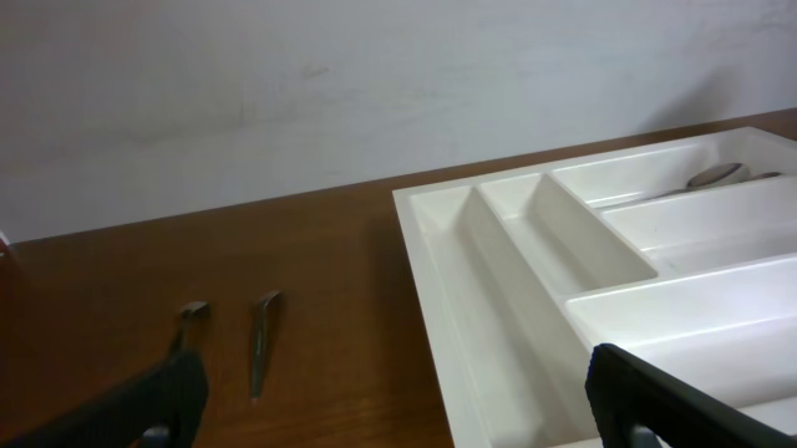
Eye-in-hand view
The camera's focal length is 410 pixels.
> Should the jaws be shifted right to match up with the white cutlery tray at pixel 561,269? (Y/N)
Y
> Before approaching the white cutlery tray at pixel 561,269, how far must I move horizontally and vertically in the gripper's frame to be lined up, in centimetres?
right: 15.0 cm and down: 13.0 cm
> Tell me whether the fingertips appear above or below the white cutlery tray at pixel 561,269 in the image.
below
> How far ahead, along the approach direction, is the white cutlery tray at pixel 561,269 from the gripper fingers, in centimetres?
about 24.9 cm
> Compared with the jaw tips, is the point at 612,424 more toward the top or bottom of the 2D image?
bottom
